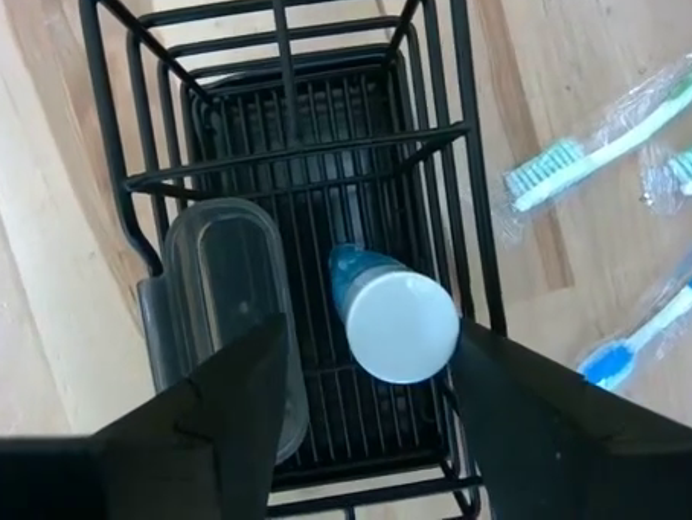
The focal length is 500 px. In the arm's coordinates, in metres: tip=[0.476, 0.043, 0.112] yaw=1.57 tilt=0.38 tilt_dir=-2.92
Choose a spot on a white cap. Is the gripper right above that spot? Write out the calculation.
White cap: pixel (394, 317)
Where the gripper would land: (370, 336)
Gap right in the image ≈ 0.004 m
Gap up in the image ≈ 0.005 m
Image right, in the arm's axes = (cos(yaw), sin(yaw)) = (cos(1.57), sin(1.57)) = (0.001, 1.000)
Image up, in the arm's axes = (-sin(yaw), cos(yaw)) = (-1.000, 0.001)
Move = gap right * image right + gap up * image up = 0.004 * (0.001, 1.000) + 0.005 * (-1.000, 0.001) = (-0.005, 0.004) m
Target = tip + move = (0.476, 0.043) + (-0.005, 0.004) = (0.471, 0.047) m
Distance to move = sqrt((-0.005)^2 + 0.004^2) = 0.006 m
Lined up (within 0.02 m)? 0.006 < 0.02, so yes
